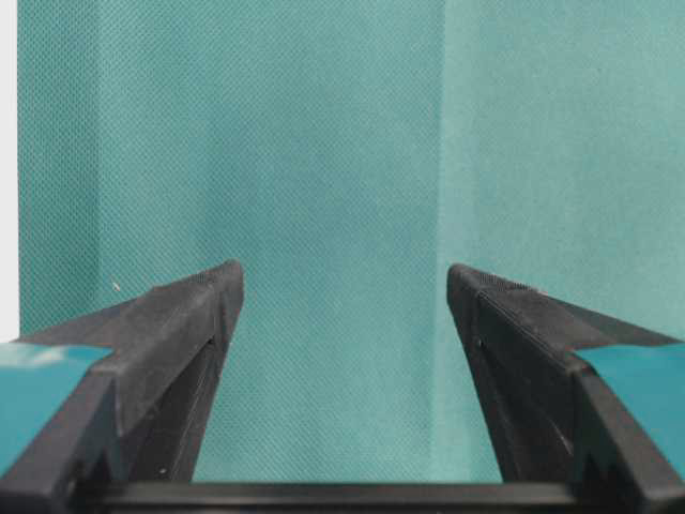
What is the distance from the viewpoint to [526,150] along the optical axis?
0.766 ft

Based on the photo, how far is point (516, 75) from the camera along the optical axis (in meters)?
0.233

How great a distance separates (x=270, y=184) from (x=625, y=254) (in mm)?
125

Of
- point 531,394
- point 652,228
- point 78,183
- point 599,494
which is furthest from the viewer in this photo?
point 652,228

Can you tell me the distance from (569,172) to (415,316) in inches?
2.88

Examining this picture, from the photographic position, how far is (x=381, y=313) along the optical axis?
0.748ft

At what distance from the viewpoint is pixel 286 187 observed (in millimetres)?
225

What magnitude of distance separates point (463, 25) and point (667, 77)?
0.075m

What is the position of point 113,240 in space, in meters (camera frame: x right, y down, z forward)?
(-0.070, -0.004, 0.219)

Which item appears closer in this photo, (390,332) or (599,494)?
(599,494)

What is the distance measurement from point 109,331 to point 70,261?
112 millimetres

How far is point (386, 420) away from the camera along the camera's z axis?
0.228m

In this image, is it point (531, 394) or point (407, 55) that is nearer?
point (531, 394)

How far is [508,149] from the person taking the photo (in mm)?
233

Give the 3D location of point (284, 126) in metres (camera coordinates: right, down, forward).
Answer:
(-0.015, -0.041, 0.225)

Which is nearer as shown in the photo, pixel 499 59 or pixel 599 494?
pixel 599 494

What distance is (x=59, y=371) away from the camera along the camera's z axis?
0.319ft

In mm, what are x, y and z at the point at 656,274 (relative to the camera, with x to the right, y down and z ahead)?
(114, 8, 238)

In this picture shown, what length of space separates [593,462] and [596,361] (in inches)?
0.57

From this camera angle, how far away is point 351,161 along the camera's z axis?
0.746 feet

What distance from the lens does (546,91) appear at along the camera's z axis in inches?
9.23

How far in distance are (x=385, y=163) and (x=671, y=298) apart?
0.366 feet

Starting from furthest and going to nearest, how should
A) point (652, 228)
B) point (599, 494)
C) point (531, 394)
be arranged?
point (652, 228), point (531, 394), point (599, 494)
